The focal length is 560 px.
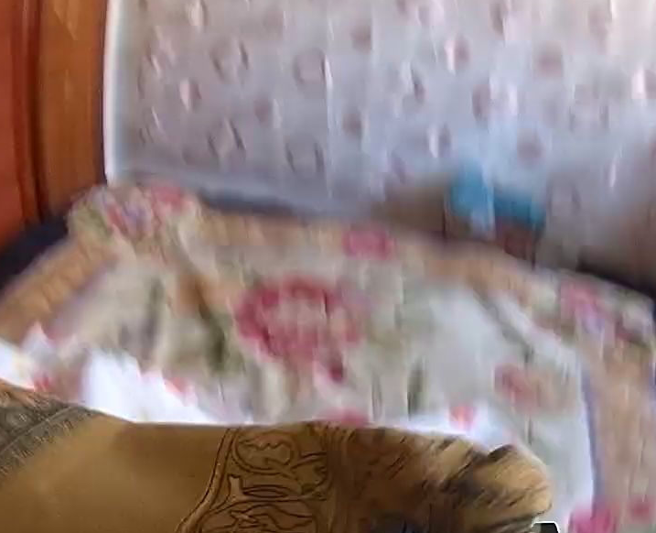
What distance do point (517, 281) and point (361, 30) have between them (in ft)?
3.477

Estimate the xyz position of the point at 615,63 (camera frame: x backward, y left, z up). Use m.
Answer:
(-1.594, -0.865, 0.708)

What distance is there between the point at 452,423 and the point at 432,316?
0.301m

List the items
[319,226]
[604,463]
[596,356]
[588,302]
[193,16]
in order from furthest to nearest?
[193,16] → [319,226] → [588,302] → [596,356] → [604,463]

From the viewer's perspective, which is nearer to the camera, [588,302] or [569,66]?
[588,302]

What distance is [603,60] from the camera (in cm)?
160.5

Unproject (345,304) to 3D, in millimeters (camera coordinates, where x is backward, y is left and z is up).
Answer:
(-1102, -34, -74)

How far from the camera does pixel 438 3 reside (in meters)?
1.700

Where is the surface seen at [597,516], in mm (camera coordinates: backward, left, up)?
(-676, -376, -348)

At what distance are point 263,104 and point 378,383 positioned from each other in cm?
138.7

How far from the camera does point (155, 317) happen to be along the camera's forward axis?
1016 mm

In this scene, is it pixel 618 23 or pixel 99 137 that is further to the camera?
pixel 99 137

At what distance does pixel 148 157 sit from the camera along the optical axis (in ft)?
7.261

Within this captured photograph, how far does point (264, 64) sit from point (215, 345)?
4.279 ft

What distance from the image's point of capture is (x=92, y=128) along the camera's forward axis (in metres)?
2.117

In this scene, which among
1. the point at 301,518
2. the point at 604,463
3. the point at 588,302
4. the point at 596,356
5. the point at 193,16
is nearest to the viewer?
the point at 301,518

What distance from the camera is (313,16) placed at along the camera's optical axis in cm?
182.1

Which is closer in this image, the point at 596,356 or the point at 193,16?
the point at 596,356

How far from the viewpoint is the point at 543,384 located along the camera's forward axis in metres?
0.933

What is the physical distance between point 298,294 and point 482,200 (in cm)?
90.6

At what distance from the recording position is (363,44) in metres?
1.821

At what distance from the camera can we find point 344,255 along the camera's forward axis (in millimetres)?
1274

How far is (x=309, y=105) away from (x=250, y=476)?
6.308 feet
